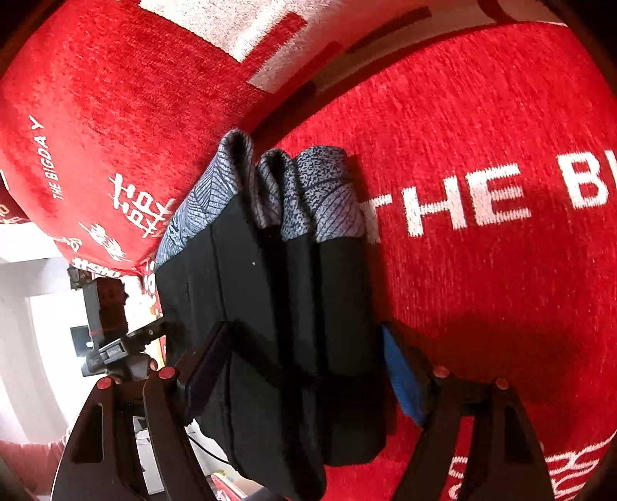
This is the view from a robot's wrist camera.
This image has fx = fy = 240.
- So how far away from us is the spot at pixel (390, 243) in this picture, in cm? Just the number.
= 11.7
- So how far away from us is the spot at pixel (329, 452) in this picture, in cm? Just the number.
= 9.4
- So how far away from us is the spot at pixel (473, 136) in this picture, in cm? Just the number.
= 8.0
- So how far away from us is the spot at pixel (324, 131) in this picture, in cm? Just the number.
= 14.9
